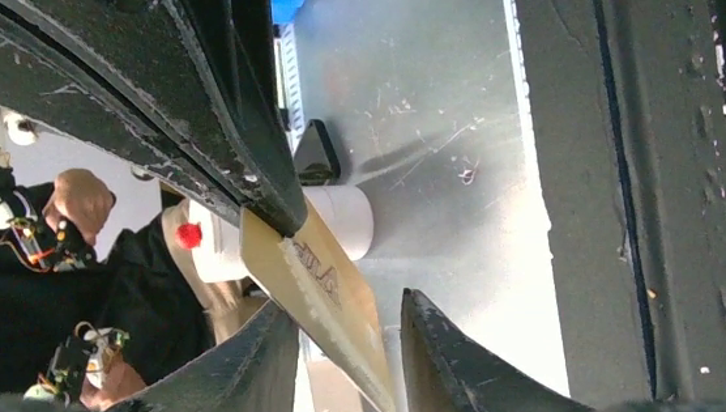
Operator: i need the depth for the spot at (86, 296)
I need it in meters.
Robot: 0.954 m
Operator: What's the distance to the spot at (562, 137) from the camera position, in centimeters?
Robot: 35.2 cm
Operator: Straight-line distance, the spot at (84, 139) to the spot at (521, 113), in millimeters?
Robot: 327 mm
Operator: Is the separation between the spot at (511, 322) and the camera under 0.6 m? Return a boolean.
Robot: true
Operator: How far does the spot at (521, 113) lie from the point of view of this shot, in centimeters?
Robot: 38.1 cm
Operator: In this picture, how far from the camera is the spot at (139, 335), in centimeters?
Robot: 91.7 cm
